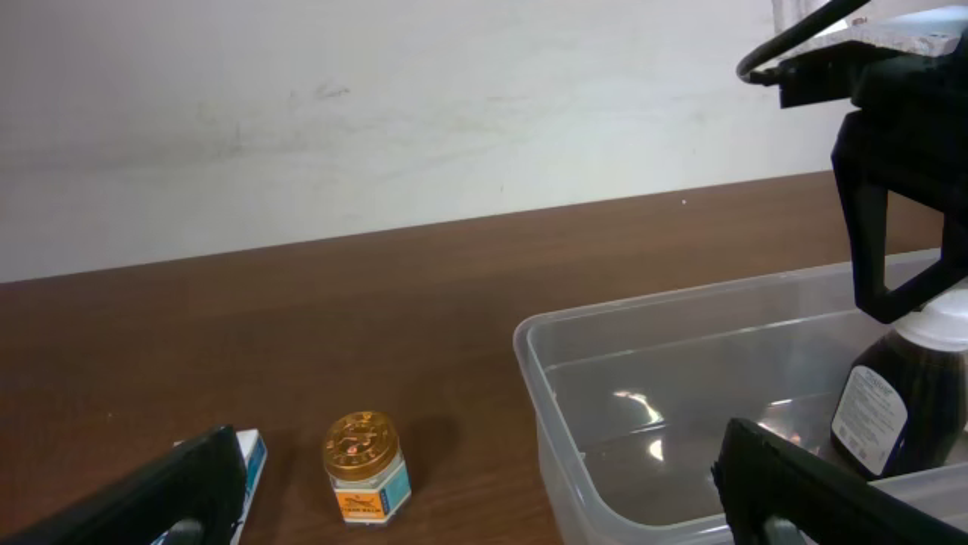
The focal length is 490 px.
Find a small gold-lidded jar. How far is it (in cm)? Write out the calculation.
Pixel: (365, 462)
Opposite edges: (330, 477), (402, 459)
Size in the image = sqrt((402 - 330)^2 + (477 - 459)^2) = 74 px
True size ≈ 3.7 cm
Distance = focal length * true size / size in the image = 490 * 3.7 / 74 = 24.5 cm
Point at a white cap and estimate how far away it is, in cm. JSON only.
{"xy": [932, 327], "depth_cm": 22.0}
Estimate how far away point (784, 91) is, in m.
0.23
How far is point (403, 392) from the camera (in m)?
0.36
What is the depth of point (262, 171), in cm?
56.1
